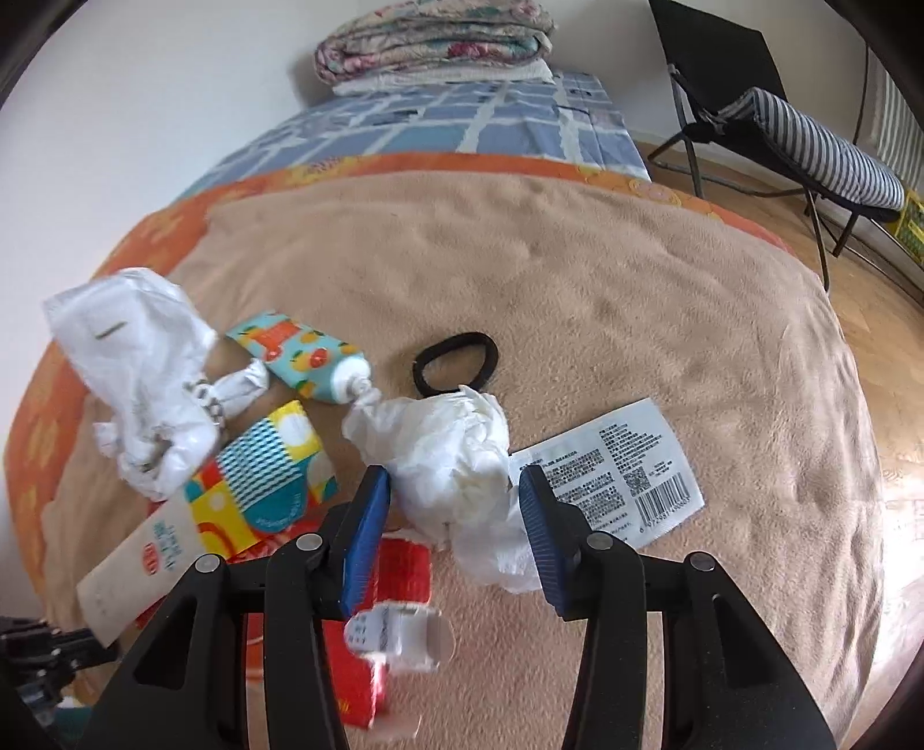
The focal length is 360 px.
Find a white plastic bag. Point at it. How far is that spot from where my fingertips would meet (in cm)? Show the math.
Where the fingertips would meet: pixel (457, 480), depth ~ 12.9 cm
White plastic bag: pixel (444, 446), depth ~ 11.1 cm
Forward = object depth - fingertip depth = 11.1 - 12.9 = -1.8 cm
Right of the fingertips ~ -0.4 cm
Down from the fingertips ~ -1.6 cm
Straight-line distance = sqrt(forward**2 + right**2 + down**2) = sqrt((-1.8)**2 + (-0.4)**2 + (-1.6)**2) = 2.4 cm
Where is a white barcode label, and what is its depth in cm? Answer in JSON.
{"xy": [621, 467], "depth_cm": 13.5}
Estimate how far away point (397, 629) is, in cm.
9.7
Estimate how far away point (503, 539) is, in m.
0.105
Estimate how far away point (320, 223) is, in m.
0.252
